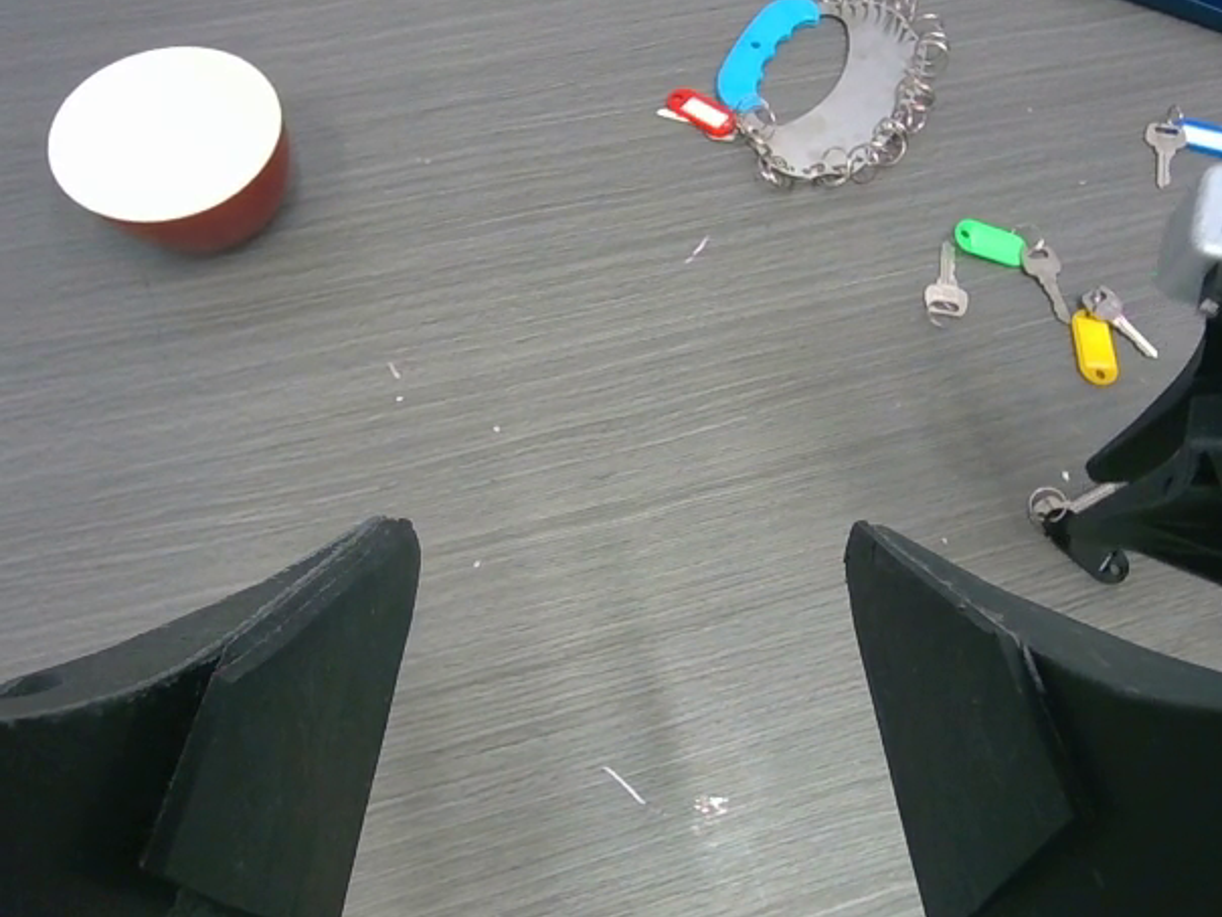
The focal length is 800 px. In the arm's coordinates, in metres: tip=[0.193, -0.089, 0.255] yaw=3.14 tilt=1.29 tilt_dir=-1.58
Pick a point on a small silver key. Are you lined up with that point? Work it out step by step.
Small silver key: at (1103, 304)
Going straight down, the gripper lands at: (618, 689)
Error right in the picture ≈ 0.282 m
Error up in the picture ≈ 0.212 m
Picture right, in the arm's axes = (cos(yaw), sin(yaw)) = (cos(3.14), sin(3.14)) = (-1.000, 0.002)
Picture up, in the arm's axes = (-sin(yaw), cos(yaw)) = (-0.002, -1.000)
Move = error right × picture right + error up × picture up = 0.282 × (-1.000, 0.002) + 0.212 × (-0.002, -1.000) = (-0.282, -0.211) m
New position = tip + move = (0.193, -0.089) + (-0.282, -0.211) = (-0.089, -0.300) m
Distance to move = √((-0.282)² + (-0.211)²) = 0.352 m
Lined up (within 0.02 m)? 0.352 ≥ 0.02, so no
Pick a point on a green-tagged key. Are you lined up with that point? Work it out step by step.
Green-tagged key: at (1000, 245)
Going straight down, the gripper lands at: (618, 689)
Error right in the picture ≈ 0.226 m
Error up in the picture ≈ 0.251 m
Picture right, in the arm's axes = (cos(yaw), sin(yaw)) = (cos(3.14), sin(3.14)) = (-1.000, 0.002)
Picture up, in the arm's axes = (-sin(yaw), cos(yaw)) = (-0.002, -1.000)
Move = error right × picture right + error up × picture up = 0.226 × (-1.000, 0.002) + 0.251 × (-0.002, -1.000) = (-0.227, -0.251) m
New position = tip + move = (0.193, -0.089) + (-0.227, -0.251) = (-0.034, -0.340) m
Distance to move = √((-0.227)² + (-0.251)²) = 0.338 m
Lined up (within 0.02 m)? 0.338 ≥ 0.02, so no
